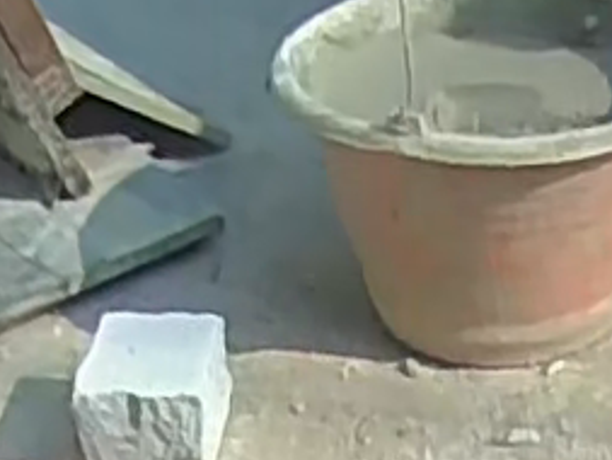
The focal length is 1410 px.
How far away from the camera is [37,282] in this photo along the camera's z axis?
1.09 meters

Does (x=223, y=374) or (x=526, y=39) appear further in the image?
(x=526, y=39)

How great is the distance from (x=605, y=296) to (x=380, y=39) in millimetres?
257

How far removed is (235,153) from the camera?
4.005ft

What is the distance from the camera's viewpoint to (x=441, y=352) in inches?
37.75

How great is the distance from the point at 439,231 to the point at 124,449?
0.24 metres

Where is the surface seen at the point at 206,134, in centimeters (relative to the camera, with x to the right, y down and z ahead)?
(-8.5, -8.2, 125.0)

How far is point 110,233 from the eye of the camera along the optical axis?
3.678ft

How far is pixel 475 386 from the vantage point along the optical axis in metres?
0.95

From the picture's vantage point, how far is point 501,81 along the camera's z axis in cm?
101.3

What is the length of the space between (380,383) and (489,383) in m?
0.08

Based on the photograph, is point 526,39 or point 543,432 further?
point 526,39

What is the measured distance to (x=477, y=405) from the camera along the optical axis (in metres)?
0.92

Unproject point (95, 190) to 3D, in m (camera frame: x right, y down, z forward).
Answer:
(-0.171, -0.032, 1.178)

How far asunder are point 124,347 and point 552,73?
35.9cm

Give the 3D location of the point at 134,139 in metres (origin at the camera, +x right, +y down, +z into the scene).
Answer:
(-0.147, -0.077, 1.241)

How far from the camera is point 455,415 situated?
0.92m

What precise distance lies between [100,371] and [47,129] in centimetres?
30.6

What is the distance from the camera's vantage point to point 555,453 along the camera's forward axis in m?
0.86

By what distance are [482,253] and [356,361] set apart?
14.0 centimetres
